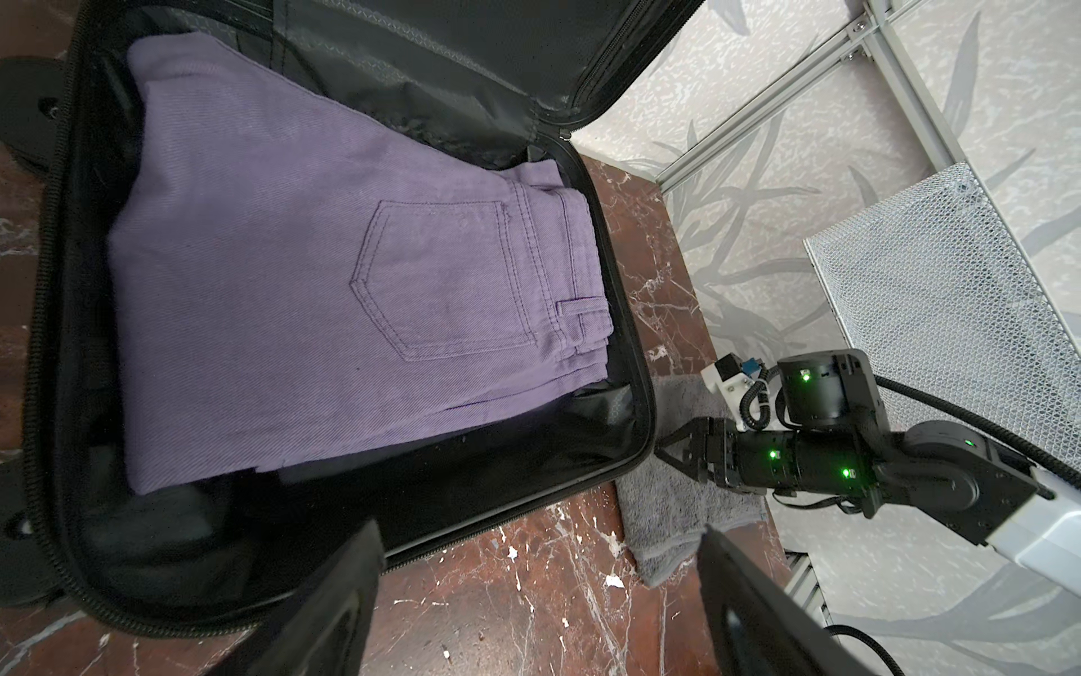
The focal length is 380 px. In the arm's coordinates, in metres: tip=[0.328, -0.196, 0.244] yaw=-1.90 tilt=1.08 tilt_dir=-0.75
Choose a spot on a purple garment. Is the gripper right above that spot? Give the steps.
Purple garment: pixel (362, 289)
Going straight down, the gripper lands at: (327, 550)
Error right in the image: about -0.026 m (measured in the arm's xy plane; from this camera angle, the point appears right of the landing spot)
Error up in the image: about 0.150 m
Image right, in the arm's axes = (cos(yaw), sin(yaw)) = (cos(-1.90), sin(-1.90)) = (-0.323, -0.946)
Image up, in the arm's axes = (-sin(yaw), cos(yaw)) = (0.946, -0.323)
Move = error right * image right + error up * image up = -0.026 * (-0.323, -0.946) + 0.150 * (0.946, -0.323) = (0.150, -0.024) m
Goal = tip + move = (0.328, -0.196) + (0.150, -0.024) = (0.478, -0.220) m
Length of the move = sqrt(0.150^2 + (-0.024)^2) = 0.152 m
Lined up (within 0.02 m)? 0.152 >= 0.02, so no
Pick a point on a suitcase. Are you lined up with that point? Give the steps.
Suitcase: pixel (486, 78)
Going straight down, the gripper lands at: (327, 550)
Error right in the image: about 0.026 m
Error up in the image: about 0.357 m
Image right, in the arm's axes = (cos(yaw), sin(yaw)) = (cos(-1.90), sin(-1.90)) = (-0.323, -0.946)
Image up, in the arm's axes = (-sin(yaw), cos(yaw)) = (0.946, -0.323)
Move = error right * image right + error up * image up = 0.026 * (-0.323, -0.946) + 0.357 * (0.946, -0.323) = (0.329, -0.140) m
Goal = tip + move = (0.328, -0.196) + (0.329, -0.140) = (0.657, -0.336) m
Length of the move = sqrt(0.329^2 + (-0.140)^2) = 0.358 m
Lined up (within 0.02 m)? 0.358 >= 0.02, so no
